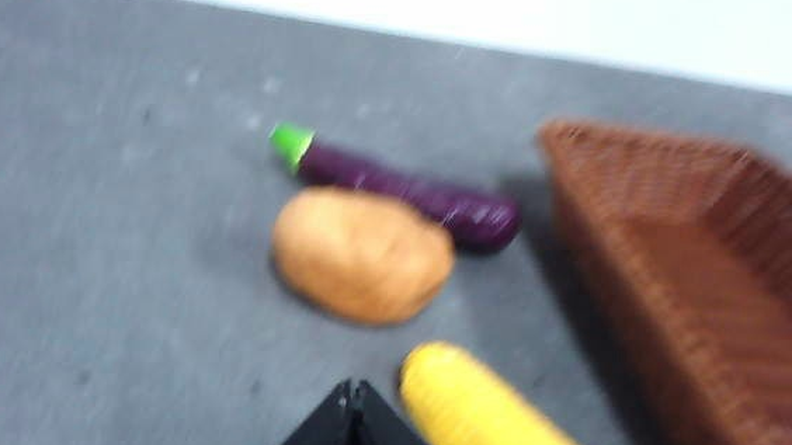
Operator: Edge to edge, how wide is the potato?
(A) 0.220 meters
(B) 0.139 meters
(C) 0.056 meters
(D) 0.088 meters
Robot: (D)
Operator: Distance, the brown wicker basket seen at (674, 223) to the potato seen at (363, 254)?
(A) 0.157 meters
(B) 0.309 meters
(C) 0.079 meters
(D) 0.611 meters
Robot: (B)
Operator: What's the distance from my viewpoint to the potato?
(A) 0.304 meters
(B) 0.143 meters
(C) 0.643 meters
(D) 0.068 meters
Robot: (A)
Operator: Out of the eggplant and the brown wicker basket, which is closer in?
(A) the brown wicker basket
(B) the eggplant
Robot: (B)
